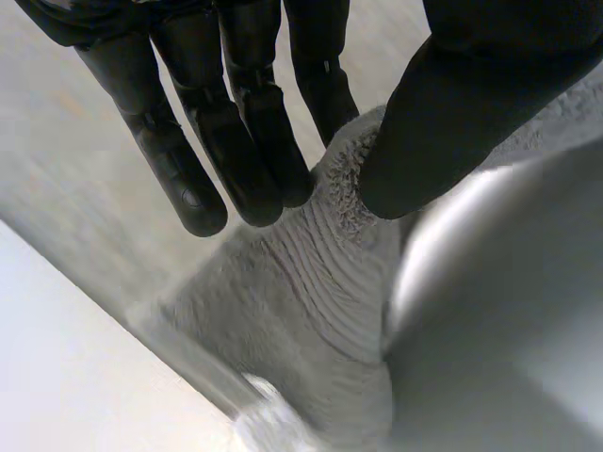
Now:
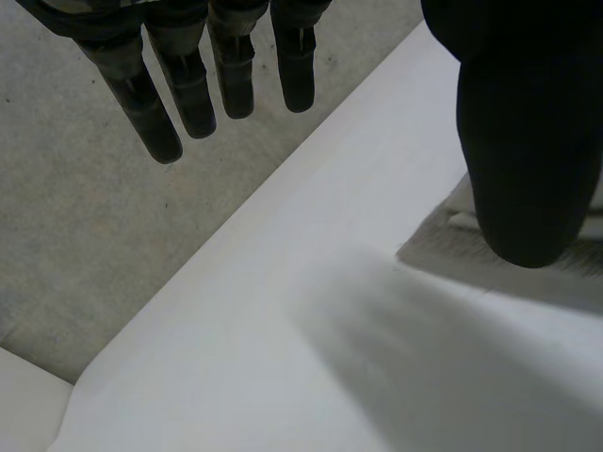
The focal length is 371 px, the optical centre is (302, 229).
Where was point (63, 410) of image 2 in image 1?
out of view
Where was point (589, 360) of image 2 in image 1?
out of view
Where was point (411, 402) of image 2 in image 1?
out of view
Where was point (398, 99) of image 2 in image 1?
out of view
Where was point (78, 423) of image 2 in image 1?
out of view
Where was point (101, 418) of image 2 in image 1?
out of view
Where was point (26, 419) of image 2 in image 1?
out of view
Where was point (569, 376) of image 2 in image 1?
out of view
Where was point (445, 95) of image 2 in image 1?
out of view
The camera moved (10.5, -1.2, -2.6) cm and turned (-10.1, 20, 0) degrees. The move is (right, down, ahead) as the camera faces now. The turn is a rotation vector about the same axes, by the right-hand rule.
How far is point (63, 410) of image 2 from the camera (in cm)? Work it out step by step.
In image 1: out of view, so can't triangulate
Estimated depth: about 60.1 cm
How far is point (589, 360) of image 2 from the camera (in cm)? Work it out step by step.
In image 1: out of view, so can't triangulate
Estimated depth: about 16.5 cm
